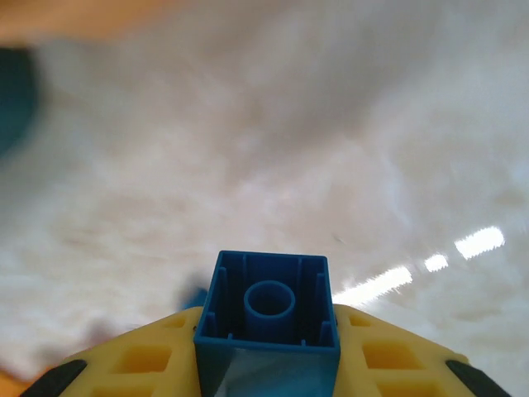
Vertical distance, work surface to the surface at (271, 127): 0 centimetres.
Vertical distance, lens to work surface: 17 centimetres.
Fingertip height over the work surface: 9 centimetres.
